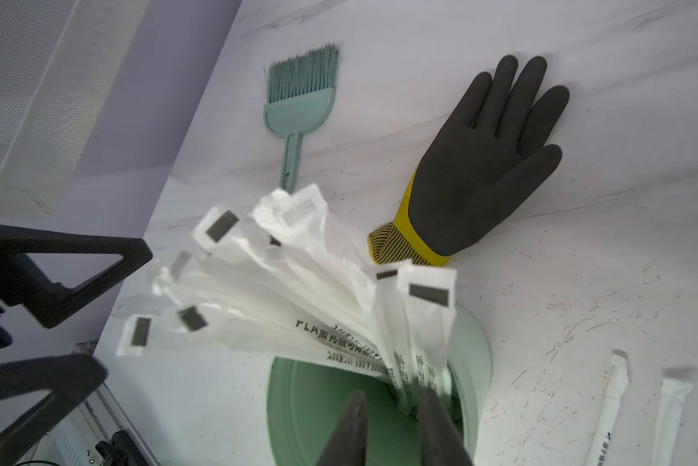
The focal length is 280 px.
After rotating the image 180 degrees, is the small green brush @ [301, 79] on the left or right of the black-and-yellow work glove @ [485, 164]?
Right.
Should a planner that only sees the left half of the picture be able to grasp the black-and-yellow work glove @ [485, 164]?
No.
